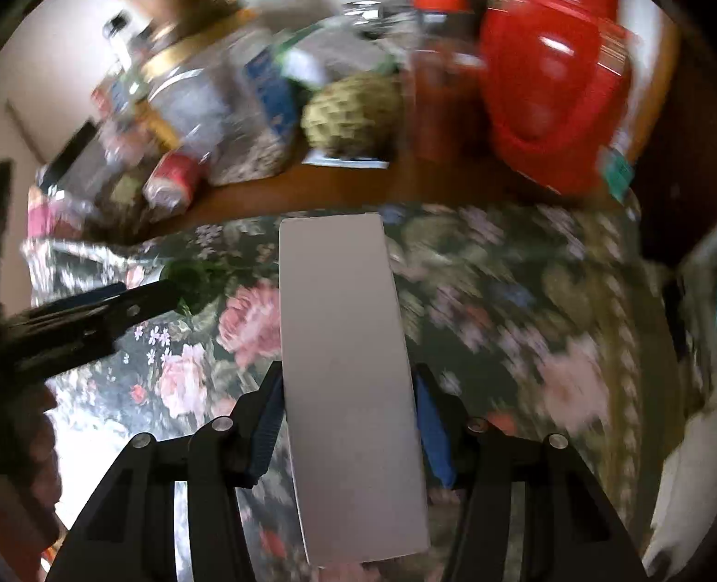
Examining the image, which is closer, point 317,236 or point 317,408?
point 317,408

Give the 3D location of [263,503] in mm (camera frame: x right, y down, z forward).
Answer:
(-58, 132, 133)

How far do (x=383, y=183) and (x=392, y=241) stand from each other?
0.219 ft

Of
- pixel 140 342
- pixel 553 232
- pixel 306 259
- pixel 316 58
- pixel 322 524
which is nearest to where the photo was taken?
pixel 322 524

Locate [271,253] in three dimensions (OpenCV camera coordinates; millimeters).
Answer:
(-65, -28, 206)

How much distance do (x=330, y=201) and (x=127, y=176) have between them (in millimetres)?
248

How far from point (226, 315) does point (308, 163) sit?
0.162m

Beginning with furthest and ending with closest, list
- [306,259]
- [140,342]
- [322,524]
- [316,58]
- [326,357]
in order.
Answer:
[316,58] > [140,342] > [306,259] > [326,357] > [322,524]

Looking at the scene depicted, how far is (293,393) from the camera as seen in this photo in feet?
0.331

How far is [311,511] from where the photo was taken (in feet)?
0.256

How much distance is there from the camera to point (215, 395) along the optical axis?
169mm

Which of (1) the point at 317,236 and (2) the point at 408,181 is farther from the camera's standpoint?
(2) the point at 408,181

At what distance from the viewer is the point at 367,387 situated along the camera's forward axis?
105 mm

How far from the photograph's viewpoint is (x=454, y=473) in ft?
0.203

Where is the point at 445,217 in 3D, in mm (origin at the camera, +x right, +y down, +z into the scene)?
(61, -52, 190)

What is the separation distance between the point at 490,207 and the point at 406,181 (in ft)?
0.239

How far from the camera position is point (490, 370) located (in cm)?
14.6

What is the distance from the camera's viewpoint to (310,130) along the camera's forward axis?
0.237 metres

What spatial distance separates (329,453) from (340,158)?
242 millimetres

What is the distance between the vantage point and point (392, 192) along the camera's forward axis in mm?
220

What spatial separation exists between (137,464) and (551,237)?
0.818 feet

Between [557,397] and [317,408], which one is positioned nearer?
[317,408]

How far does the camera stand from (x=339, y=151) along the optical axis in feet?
0.804
